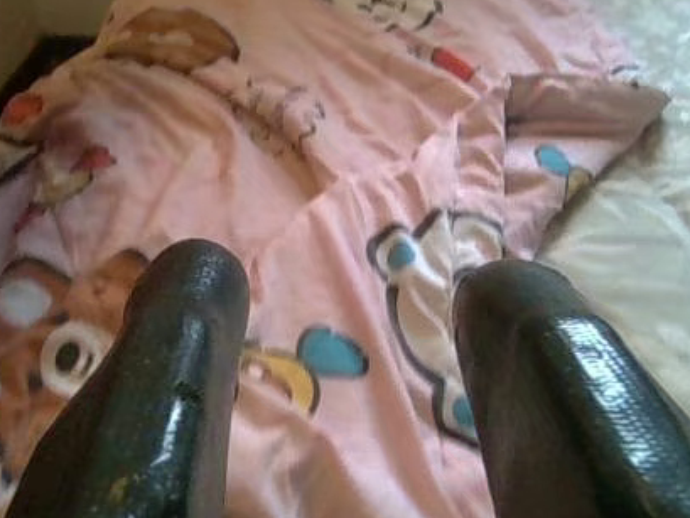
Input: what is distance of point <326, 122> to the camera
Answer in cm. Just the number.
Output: 68.1
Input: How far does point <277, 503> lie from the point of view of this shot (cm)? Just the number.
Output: 34.2
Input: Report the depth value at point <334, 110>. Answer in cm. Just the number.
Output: 73.1
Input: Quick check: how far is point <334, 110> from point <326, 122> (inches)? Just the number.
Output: 2.2
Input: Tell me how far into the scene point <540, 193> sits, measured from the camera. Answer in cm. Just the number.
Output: 63.4
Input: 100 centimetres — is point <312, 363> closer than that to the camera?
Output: Yep.
